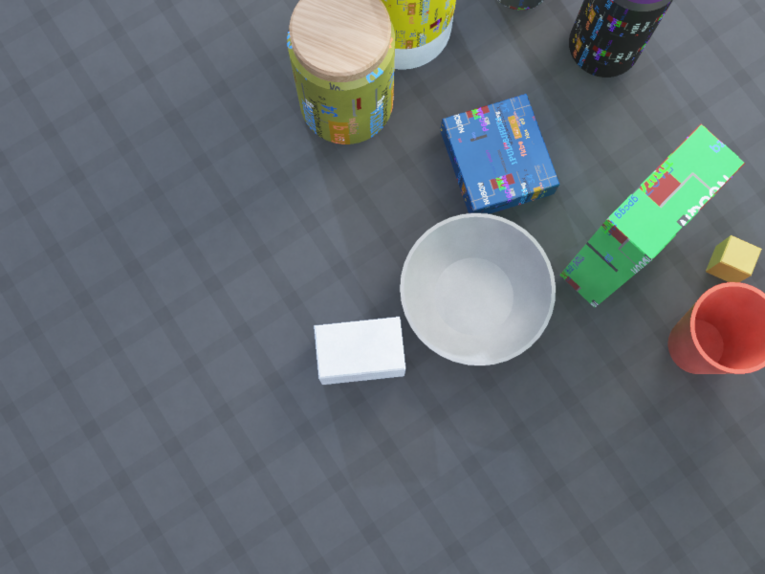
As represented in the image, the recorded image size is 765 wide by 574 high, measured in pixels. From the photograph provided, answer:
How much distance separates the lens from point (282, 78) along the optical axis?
84.6cm

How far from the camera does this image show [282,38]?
0.854 metres

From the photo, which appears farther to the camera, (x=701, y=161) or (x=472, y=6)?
(x=472, y=6)

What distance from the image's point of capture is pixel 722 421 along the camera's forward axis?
2.583 ft

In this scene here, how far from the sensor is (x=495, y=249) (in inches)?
31.66

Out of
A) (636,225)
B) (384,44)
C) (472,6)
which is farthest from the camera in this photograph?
(472,6)

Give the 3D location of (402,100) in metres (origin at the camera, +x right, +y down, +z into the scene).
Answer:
(0.017, -0.161, 0.842)

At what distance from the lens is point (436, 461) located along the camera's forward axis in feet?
2.561

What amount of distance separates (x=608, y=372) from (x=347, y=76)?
12.59 inches

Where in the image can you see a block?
(360, 350)

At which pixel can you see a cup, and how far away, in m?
(722, 332), 0.793 m

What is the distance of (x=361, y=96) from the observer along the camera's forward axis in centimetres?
73.4

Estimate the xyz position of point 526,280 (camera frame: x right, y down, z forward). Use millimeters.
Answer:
(118, -5, 797)

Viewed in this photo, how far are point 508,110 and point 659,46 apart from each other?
15.8cm

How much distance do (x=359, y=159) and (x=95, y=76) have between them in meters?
0.242

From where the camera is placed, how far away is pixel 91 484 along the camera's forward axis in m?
0.776

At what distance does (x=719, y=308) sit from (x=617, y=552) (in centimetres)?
20.8

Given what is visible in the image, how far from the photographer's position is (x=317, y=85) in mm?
716
